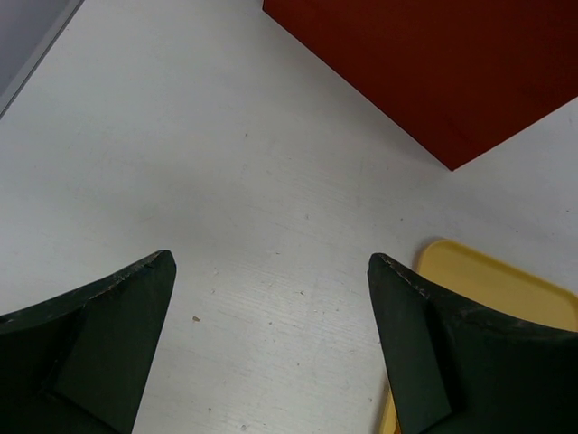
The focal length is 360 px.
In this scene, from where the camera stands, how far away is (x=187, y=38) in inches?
16.40

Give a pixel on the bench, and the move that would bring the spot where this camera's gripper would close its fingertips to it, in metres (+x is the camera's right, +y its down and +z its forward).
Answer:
(226, 154), offset (-0.055, -0.089, 0.236)

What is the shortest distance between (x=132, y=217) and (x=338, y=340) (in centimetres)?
23.8

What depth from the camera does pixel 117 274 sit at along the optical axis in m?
0.114

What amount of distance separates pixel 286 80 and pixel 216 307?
0.908ft

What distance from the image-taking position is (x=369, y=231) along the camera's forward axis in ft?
1.297

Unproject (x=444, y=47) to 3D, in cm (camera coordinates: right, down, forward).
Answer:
(15.1, -16.0, 32.5)

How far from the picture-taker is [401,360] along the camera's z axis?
0.109 m

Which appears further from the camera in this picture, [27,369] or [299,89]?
[299,89]

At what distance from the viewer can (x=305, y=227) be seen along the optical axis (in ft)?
1.249

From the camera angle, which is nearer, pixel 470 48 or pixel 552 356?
pixel 552 356

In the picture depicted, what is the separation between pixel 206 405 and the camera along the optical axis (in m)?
0.315

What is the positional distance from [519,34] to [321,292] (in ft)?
0.917

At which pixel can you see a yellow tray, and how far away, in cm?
(507, 280), 41.1 cm

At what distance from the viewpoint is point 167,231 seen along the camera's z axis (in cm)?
35.0

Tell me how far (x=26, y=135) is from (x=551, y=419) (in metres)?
0.433

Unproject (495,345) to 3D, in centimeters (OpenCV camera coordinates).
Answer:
(3.7, 2.2, 6.2)

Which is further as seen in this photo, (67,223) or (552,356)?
(67,223)

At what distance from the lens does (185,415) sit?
30.9cm
